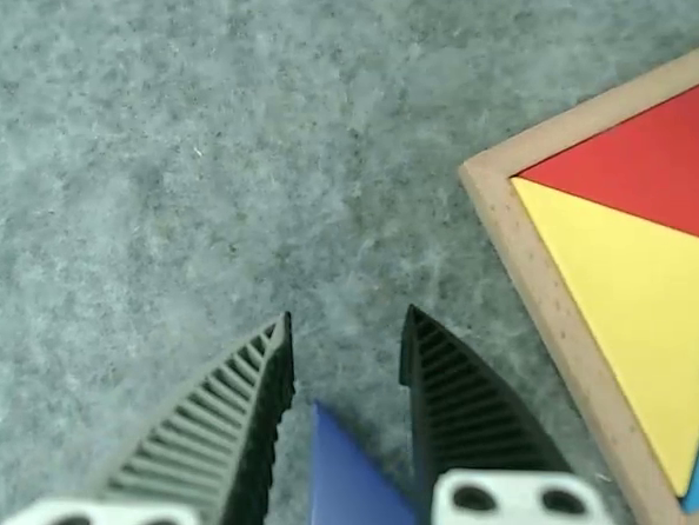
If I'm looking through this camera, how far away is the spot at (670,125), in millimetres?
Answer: Close to 152 millimetres.
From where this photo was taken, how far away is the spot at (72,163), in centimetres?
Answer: 16.1 centimetres.
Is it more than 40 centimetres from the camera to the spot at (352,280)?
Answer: no
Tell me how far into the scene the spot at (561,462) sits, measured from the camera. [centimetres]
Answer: Depth: 8.3 centimetres.
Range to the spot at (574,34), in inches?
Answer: Maybe 6.5 inches.
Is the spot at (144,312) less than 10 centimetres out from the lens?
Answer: no
